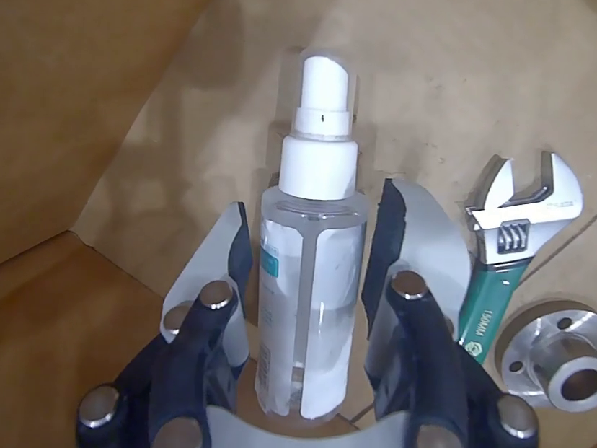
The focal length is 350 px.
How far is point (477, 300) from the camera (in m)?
0.148
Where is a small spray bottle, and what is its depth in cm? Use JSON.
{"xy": [314, 216], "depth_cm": 10.2}
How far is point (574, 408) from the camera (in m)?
0.143
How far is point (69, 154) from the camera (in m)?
0.116
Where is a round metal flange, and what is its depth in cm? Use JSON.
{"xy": [557, 354], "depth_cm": 14.4}
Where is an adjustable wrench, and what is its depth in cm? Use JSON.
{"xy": [513, 224], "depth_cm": 13.7}
